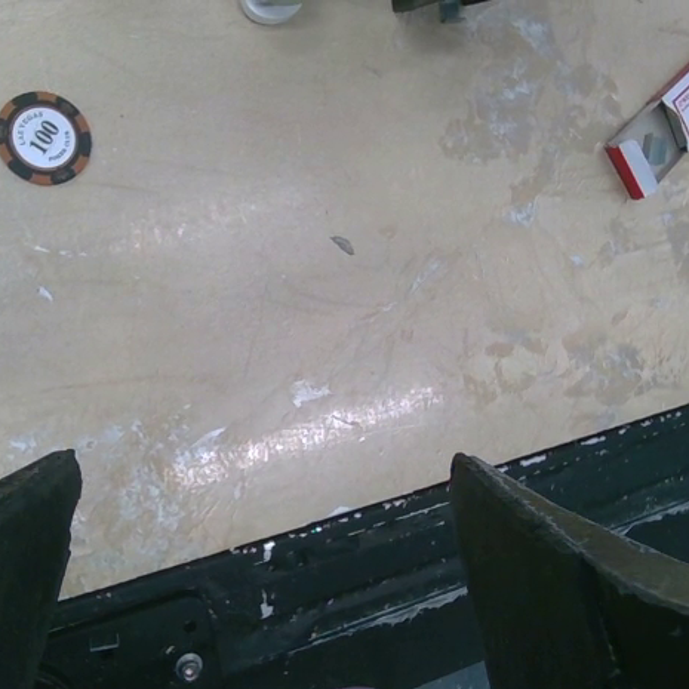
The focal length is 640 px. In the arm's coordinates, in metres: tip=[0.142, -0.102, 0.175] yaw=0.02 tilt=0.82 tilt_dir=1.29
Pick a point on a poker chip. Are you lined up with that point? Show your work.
Poker chip: pixel (45, 137)
Spot straight below the gripper: (171, 388)
Offset right in the picture ≈ -0.056 m
Offset up in the picture ≈ 0.113 m
Picture right, in the arm's axes = (cos(yaw), sin(yaw)) = (cos(0.02), sin(0.02)) = (1.000, 0.020)
Picture up, in the arm's axes = (-sin(yaw), cos(yaw)) = (-0.020, 1.000)
Move = offset right × picture right + offset up × picture up = -0.056 × (1.000, 0.020) + 0.113 × (-0.020, 1.000) = (-0.058, 0.112) m
Target = tip + move = (0.142, -0.102) + (-0.058, 0.112) = (0.084, 0.010) m
Length of the move = √((-0.058)² + 0.112²) = 0.126 m
Lined up (within 0.02 m)? 0.126 ≥ 0.02, so no
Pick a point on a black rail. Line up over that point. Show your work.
Black rail: pixel (609, 506)
Spot straight below the gripper: (171, 388)
Offset right in the picture ≈ 0.270 m
Offset up in the picture ≈ -0.082 m
Picture right, in the arm's axes = (cos(yaw), sin(yaw)) = (cos(0.02), sin(0.02)) = (1.000, 0.020)
Picture up, in the arm's axes = (-sin(yaw), cos(yaw)) = (-0.020, 1.000)
Move = offset right × picture right + offset up × picture up = 0.270 × (1.000, 0.020) + (-0.082) × (-0.020, 1.000) = (0.272, -0.077) m
Target = tip + move = (0.142, -0.102) + (0.272, -0.077) = (0.414, -0.179) m
Length of the move = √(0.272² + (-0.077)²) = 0.283 m
Already lined up (within 0.02 m)? 0.283 ≥ 0.02, so no
